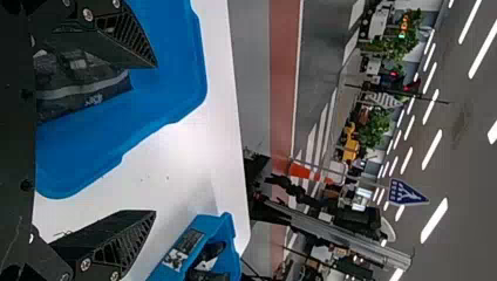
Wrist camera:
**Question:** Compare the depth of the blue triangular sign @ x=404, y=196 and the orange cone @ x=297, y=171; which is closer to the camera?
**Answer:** the blue triangular sign

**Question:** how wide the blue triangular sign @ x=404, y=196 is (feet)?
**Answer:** 1.4 ft

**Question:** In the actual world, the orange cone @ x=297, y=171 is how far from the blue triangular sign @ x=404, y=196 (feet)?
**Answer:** 5.2 ft

